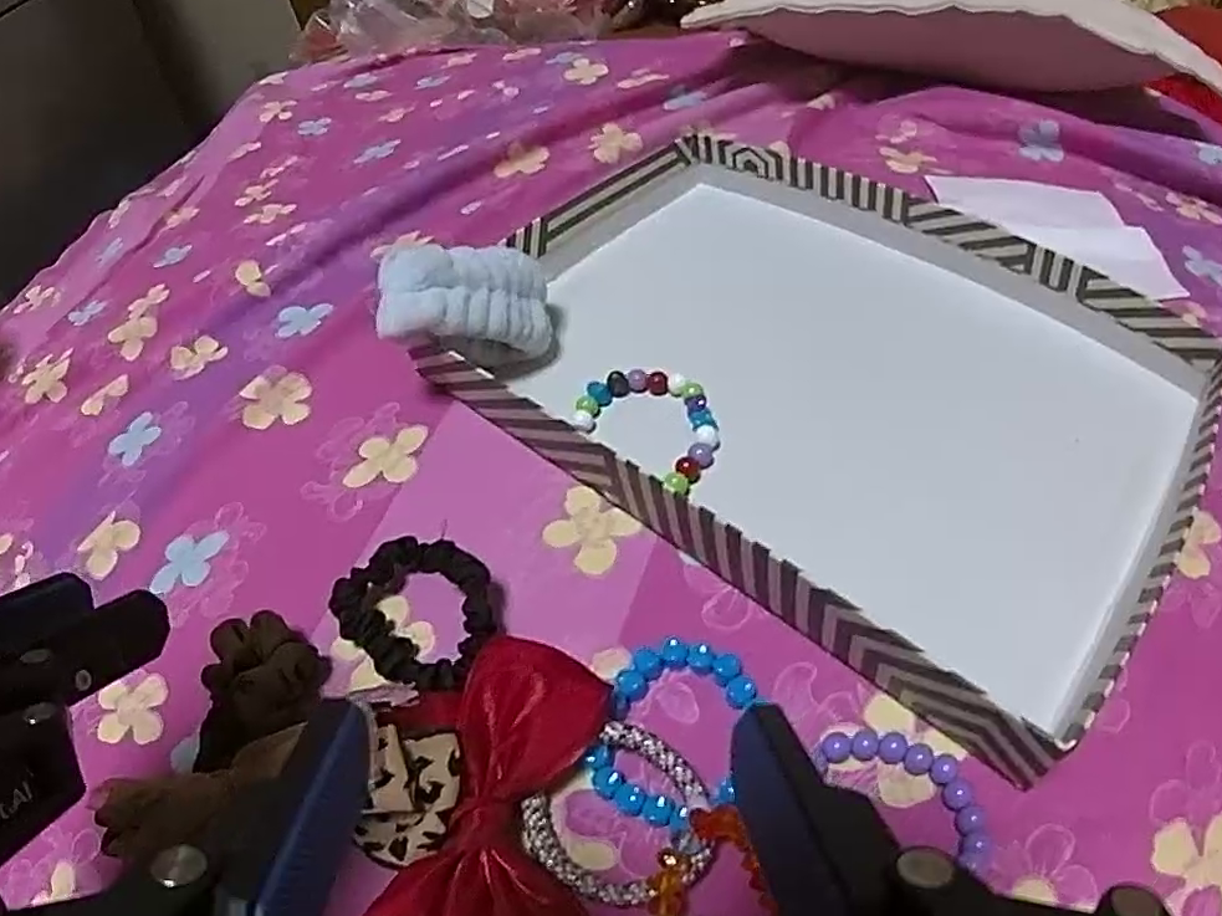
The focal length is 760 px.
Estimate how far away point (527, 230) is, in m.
0.380
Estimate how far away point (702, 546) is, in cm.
25.6
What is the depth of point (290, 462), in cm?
36.0
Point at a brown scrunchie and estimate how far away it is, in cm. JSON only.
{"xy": [261, 666], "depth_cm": 25.8}
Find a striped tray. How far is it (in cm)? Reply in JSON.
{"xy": [702, 530], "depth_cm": 24.7}
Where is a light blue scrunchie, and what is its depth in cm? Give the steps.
Location: (466, 300)
Edges: (375, 301), (556, 313)
Span in pixels = sqrt((556 - 375)^2 + (313 - 301)^2) = 181 px
True span: about 8.3 cm
Depth = focal length * true span / span in pixels = 760 * 8.3 / 181 = 34.9 cm
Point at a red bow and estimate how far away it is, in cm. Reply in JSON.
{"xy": [504, 828], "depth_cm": 21.2}
